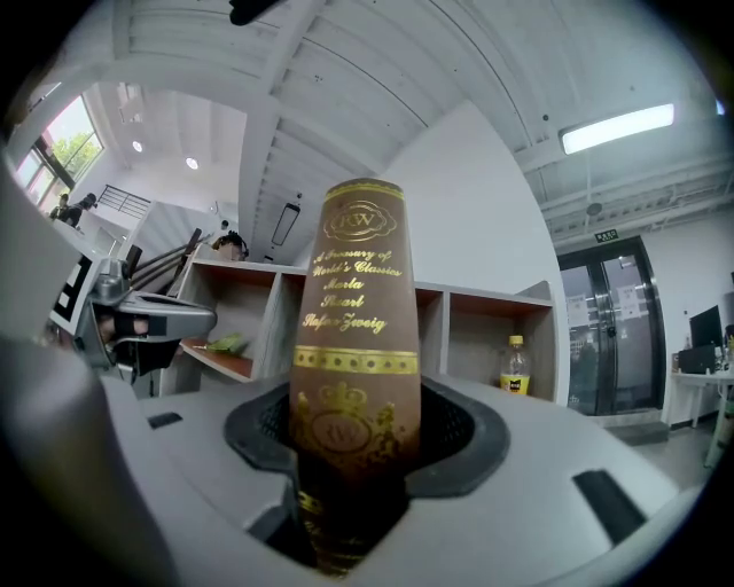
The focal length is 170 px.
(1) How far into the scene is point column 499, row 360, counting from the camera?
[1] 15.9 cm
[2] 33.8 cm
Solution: 2
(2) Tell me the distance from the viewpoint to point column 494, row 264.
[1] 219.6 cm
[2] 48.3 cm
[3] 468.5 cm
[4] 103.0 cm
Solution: 2
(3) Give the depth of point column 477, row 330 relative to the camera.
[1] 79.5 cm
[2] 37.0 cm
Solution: 2
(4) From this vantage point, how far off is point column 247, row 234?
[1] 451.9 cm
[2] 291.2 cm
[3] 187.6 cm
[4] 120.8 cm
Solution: 2
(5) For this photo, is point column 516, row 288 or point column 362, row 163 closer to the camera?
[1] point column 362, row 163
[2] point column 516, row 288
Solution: 2
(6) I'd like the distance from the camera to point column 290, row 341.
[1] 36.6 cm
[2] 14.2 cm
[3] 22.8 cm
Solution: 1
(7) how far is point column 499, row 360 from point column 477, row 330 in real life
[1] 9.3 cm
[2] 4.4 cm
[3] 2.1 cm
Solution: 1
